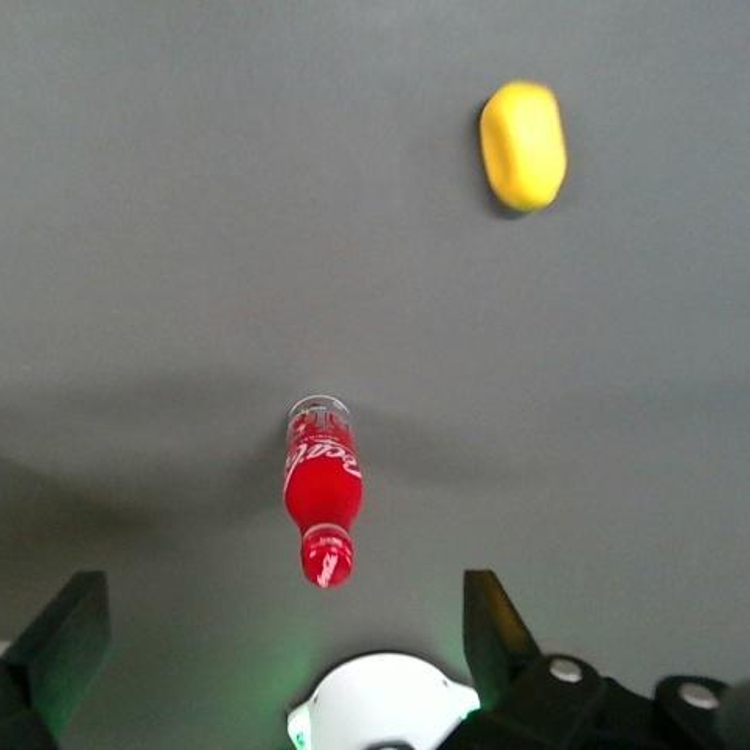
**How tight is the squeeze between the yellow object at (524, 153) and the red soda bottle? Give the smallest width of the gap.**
186 mm

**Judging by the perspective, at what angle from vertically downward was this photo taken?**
20 deg

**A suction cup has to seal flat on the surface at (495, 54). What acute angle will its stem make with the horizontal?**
90 deg

